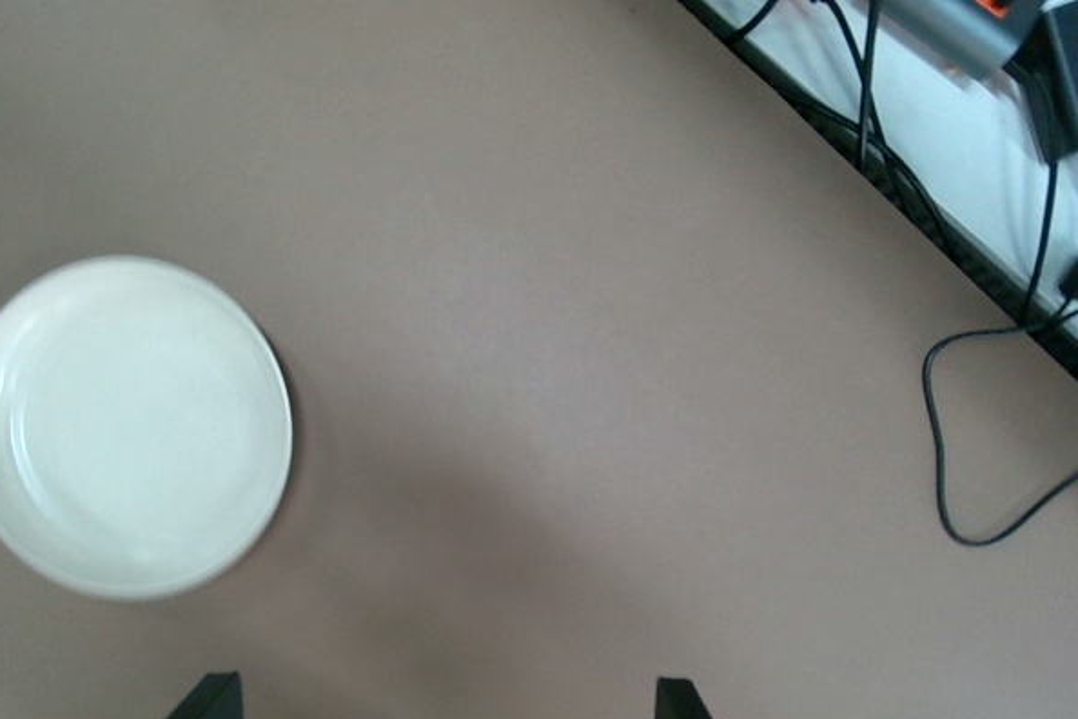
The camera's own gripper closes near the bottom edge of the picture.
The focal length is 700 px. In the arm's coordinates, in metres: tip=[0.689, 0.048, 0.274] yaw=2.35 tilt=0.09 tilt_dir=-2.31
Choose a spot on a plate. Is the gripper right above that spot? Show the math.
Plate: pixel (124, 425)
Going straight down, the gripper lands at: (482, 523)
Offset right in the picture ≈ -0.220 m
Offset up in the picture ≈ 0.063 m
Picture right, in the arm's axes = (cos(yaw), sin(yaw)) = (cos(2.35), sin(2.35)) = (-0.703, 0.711)
Picture up, in the arm's axes = (-sin(yaw), cos(yaw)) = (-0.711, -0.703)
Move = offset right × picture right + offset up × picture up = -0.220 × (-0.703, 0.711) + 0.063 × (-0.711, -0.703) = (0.110, -0.201) m
New position = tip + move = (0.689, 0.048) + (0.110, -0.201) = (0.799, -0.153) m
Distance to move = √(0.110² + (-0.201)²) = 0.229 m
Lined up (within 0.02 m)? 0.229 ≥ 0.02, so no
